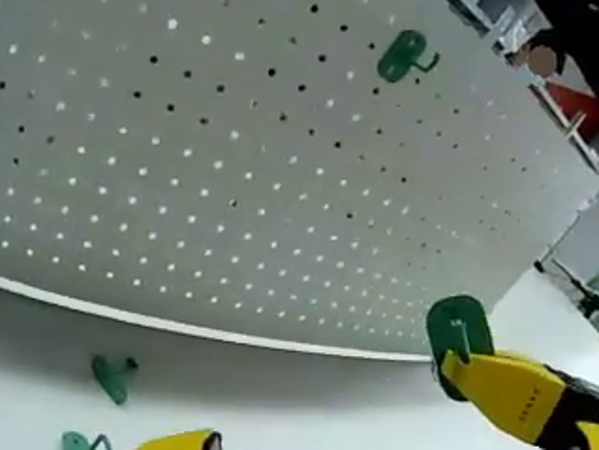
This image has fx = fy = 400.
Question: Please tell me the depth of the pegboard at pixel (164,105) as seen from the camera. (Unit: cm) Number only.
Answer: 25.5

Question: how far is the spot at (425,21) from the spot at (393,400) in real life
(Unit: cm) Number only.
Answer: 41.9

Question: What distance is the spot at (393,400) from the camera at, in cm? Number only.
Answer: 45.0

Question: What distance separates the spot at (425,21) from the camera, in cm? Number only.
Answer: 25.9

